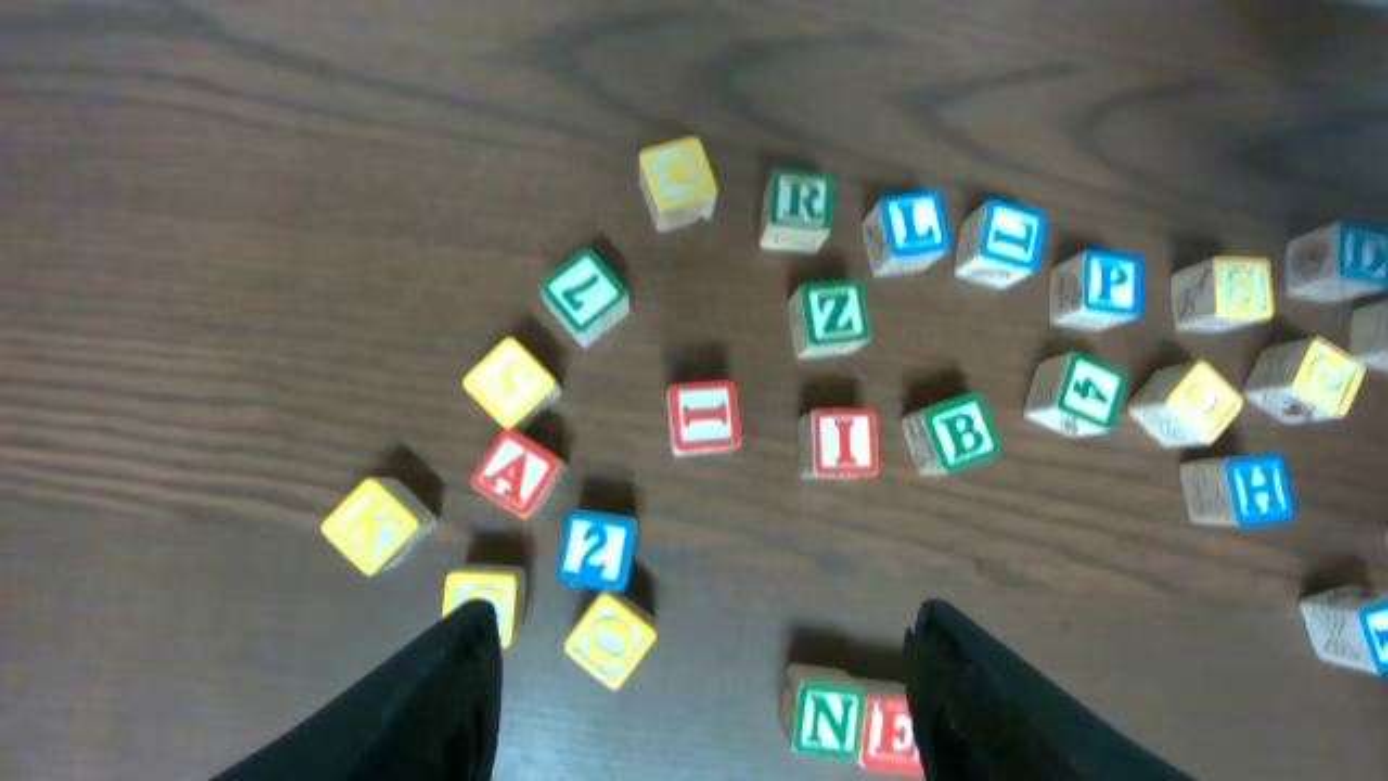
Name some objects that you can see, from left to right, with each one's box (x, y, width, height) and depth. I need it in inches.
yellow letter block: [321, 477, 115, 100], 11.7 in
yellow letter block: [462, 336, 98, 94], 12.2 in
red letter block: [471, 430, 93, 88], 12.0 in
green letter block: [542, 249, 87, 98], 12.5 in
yellow letter block: [564, 592, 93, 98], 11.8 in
yellow letter block: [640, 137, 78, 95], 12.9 in
red letter block: [668, 380, 74, 76], 12.4 in
green letter block: [759, 169, 76, 85], 13.1 in
green letter block: [783, 666, 82, 95], 11.9 in
green letter block: [787, 280, 85, 78], 12.9 in
red letter block: [800, 408, 81, 71], 12.5 in
green letter block: [902, 393, 98, 82], 12.7 in
blue letter block: [956, 200, 92, 89], 13.3 in
yellow letter block: [1130, 360, 113, 89], 13.2 in
yellow letter block: [1214, 256, 61, 67], 13.6 in
yellow letter block: [1245, 338, 121, 87], 13.5 in

